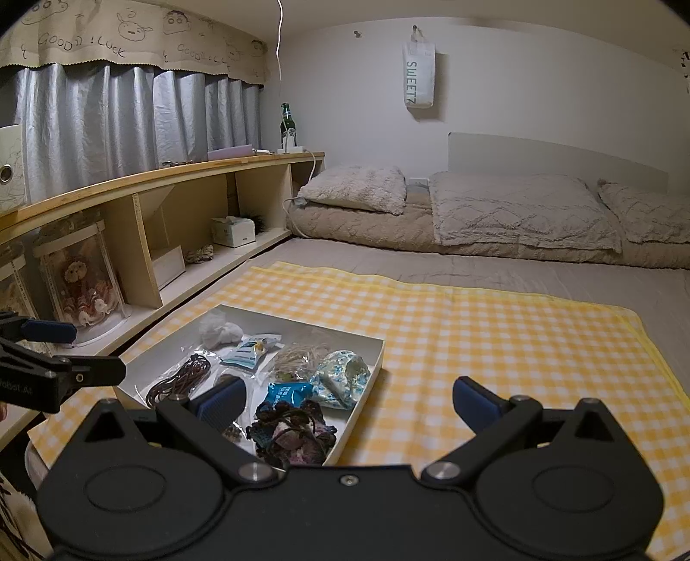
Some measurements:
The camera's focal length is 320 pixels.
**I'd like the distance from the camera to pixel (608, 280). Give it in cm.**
75.0 centimeters

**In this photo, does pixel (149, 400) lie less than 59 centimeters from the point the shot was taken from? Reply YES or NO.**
YES

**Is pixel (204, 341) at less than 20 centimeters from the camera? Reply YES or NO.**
NO

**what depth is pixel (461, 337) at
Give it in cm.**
56.7 centimeters

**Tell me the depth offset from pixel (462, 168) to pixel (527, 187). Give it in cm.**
-21.3 centimeters

